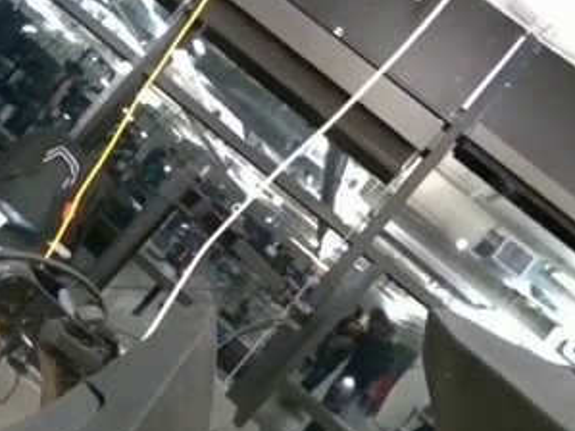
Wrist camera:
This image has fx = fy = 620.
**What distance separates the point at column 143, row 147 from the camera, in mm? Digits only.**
3487

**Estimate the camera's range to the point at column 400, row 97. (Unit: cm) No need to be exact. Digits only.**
341

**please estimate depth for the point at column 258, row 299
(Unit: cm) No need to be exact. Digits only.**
348

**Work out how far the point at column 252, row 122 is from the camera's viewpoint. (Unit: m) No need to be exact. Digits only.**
3.54

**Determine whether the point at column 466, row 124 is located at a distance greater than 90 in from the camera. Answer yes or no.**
Yes.

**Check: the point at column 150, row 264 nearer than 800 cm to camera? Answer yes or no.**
Yes.

